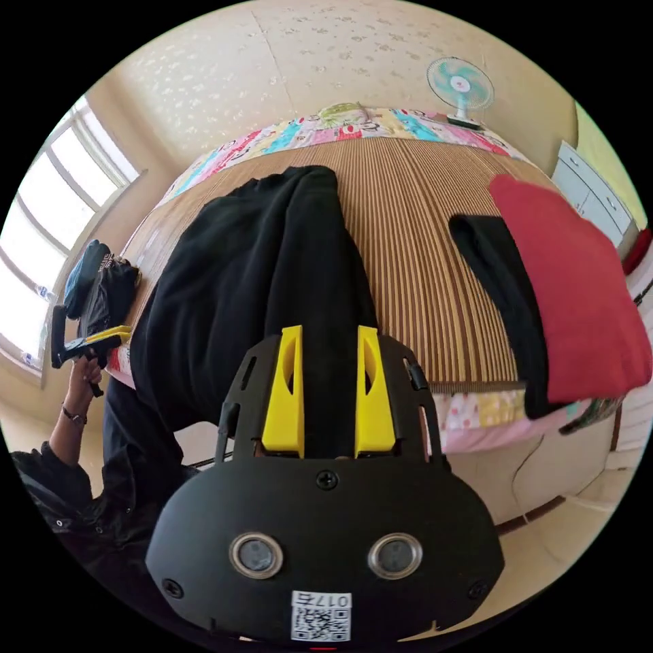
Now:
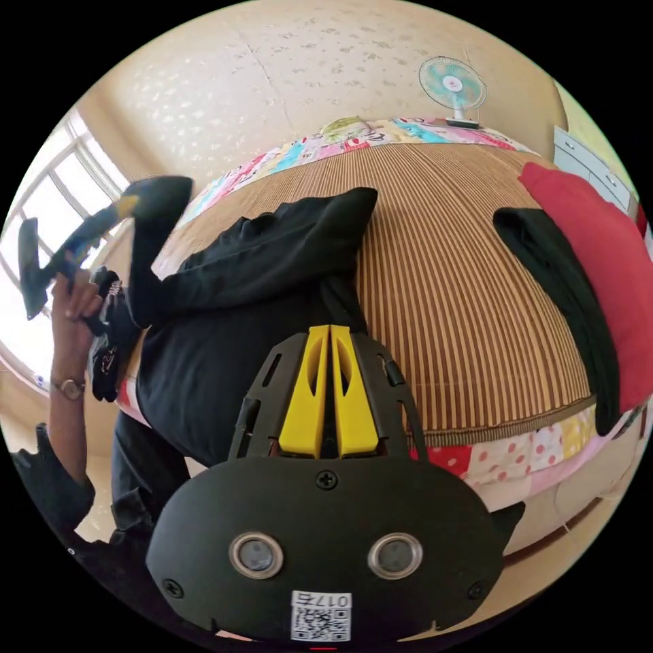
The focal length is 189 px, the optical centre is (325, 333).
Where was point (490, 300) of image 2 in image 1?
[422, 289]
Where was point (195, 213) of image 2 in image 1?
[186, 186]
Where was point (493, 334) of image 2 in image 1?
[418, 315]
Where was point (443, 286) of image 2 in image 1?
[385, 274]
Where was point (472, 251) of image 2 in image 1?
[419, 248]
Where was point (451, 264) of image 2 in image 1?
[397, 257]
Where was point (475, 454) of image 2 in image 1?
hidden
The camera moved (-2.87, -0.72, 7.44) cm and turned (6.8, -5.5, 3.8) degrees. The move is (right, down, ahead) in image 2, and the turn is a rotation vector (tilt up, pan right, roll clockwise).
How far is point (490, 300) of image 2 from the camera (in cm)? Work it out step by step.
Match in image 1: (422, 289)
Lens distortion: too large to triangulate
Estimated depth: about 16.9 cm
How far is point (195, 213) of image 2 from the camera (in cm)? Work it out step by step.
Match in image 1: (186, 186)
Lens distortion: too large to triangulate
Estimated depth: about 90.9 cm
